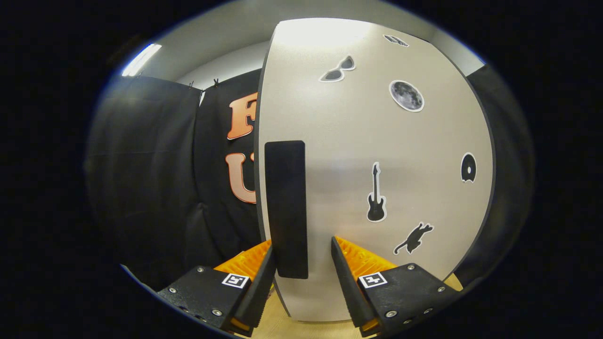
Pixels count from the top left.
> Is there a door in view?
Yes
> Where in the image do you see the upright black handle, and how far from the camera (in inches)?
x=286, y=209, 4.7 inches
